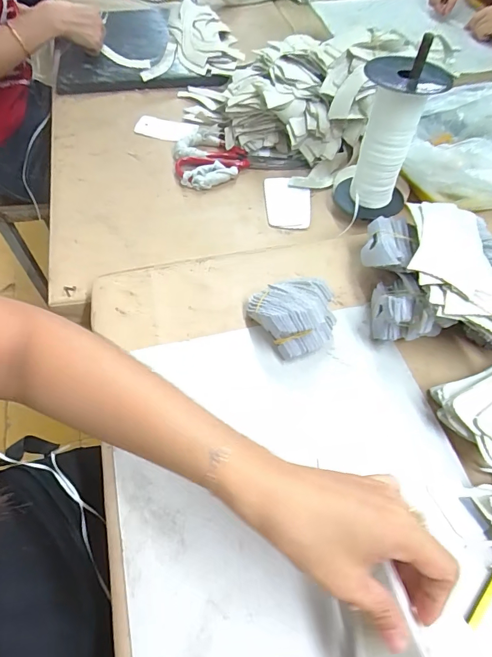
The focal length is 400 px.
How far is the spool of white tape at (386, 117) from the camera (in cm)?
51.5
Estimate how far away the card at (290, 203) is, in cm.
60.5
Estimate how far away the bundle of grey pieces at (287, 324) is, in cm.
42.3
